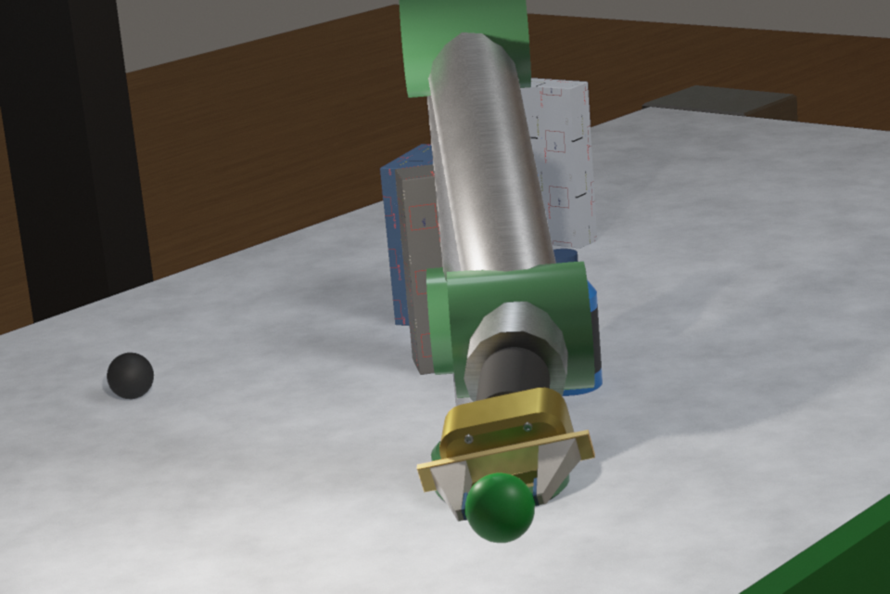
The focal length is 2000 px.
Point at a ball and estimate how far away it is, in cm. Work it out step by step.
Location: (500, 508)
Endpoints: (475, 483), (524, 532)
Size in the image = √((524 - 475)² + (532 - 483)²) = 69 px
True size ≈ 3.6 cm
Distance from the camera = focal length × true size / size in the image = 2000 × 3.6 / 69 = 104.3 cm
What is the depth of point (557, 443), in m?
1.108
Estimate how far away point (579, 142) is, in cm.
214.0
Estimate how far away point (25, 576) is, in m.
1.479
